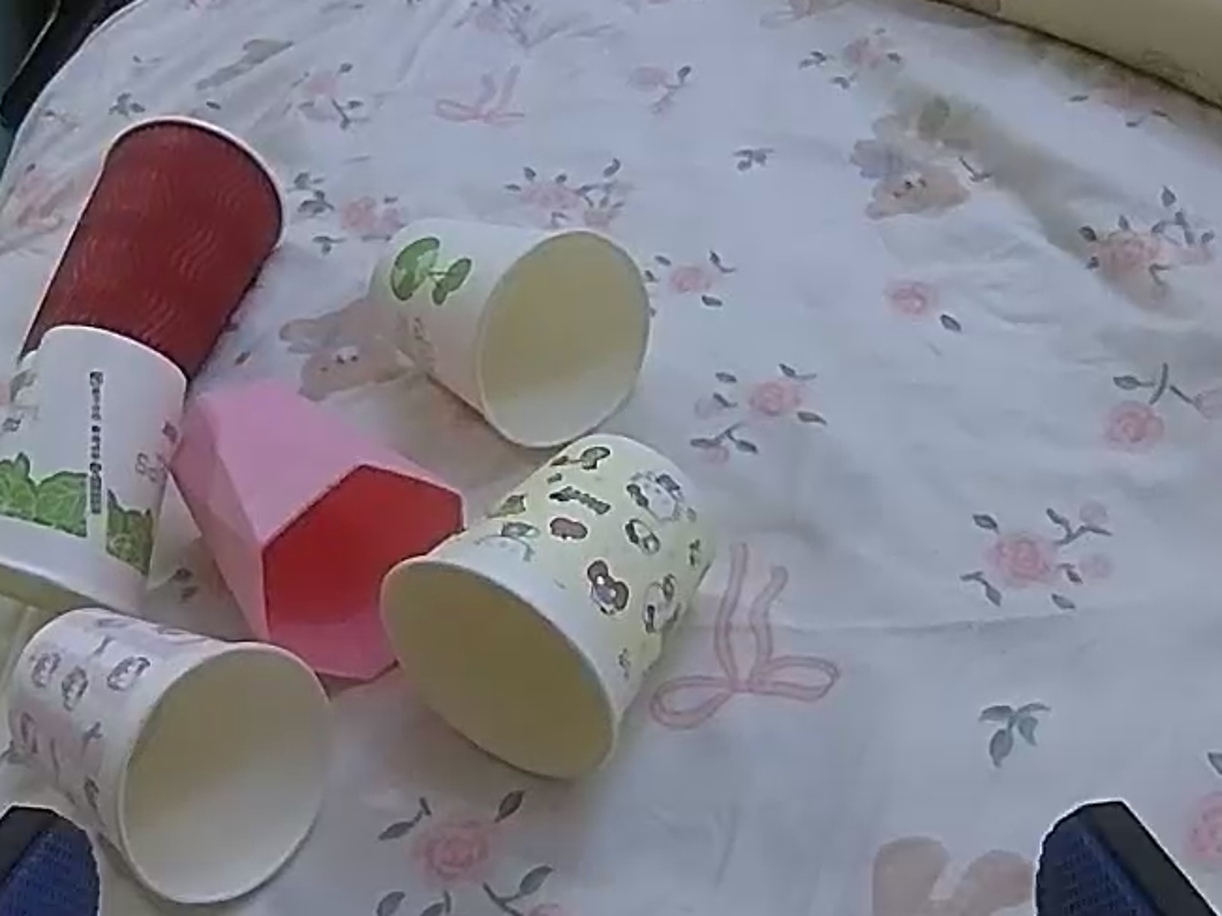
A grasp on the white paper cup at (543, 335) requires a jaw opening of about 82 mm.
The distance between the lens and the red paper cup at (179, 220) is 428 mm.
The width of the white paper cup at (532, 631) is 58 mm.
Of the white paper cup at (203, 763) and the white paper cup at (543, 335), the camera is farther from the white paper cup at (543, 335).
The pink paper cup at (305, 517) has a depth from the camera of 294 mm.
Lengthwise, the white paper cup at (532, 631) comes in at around 86 mm.
